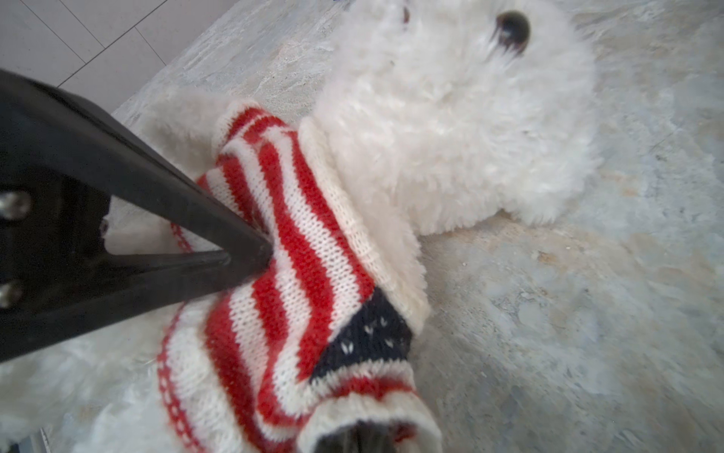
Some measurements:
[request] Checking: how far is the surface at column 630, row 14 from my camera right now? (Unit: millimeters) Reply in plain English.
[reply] The camera sees the surface at column 630, row 14 at a depth of 197 mm.
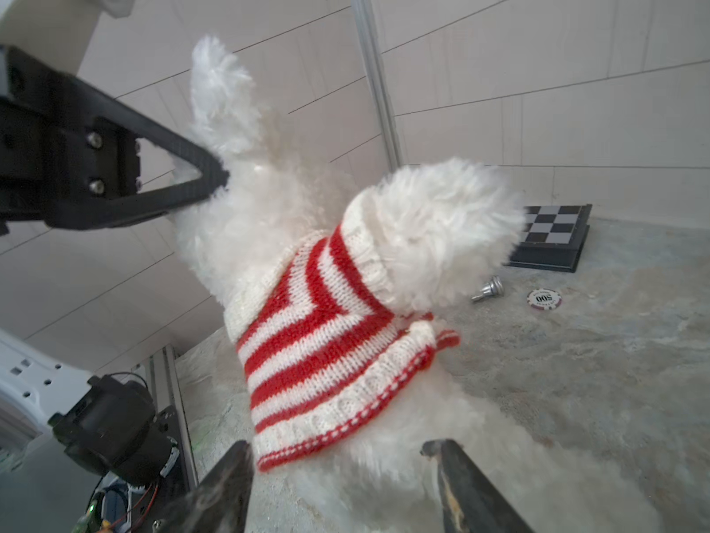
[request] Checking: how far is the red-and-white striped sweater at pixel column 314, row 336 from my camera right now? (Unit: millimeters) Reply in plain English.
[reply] The camera sees the red-and-white striped sweater at pixel column 314, row 336 at a depth of 114 mm.
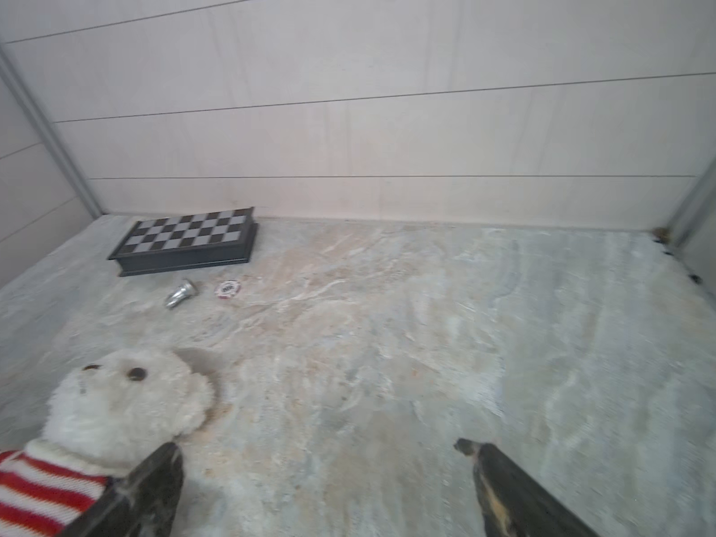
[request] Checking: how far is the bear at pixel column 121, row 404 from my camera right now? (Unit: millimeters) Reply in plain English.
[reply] The camera sees the bear at pixel column 121, row 404 at a depth of 250 mm.
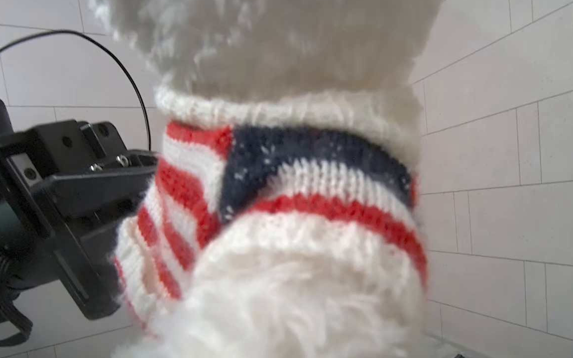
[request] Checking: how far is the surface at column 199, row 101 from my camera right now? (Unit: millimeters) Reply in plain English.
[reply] The camera sees the surface at column 199, row 101 at a depth of 86 mm.
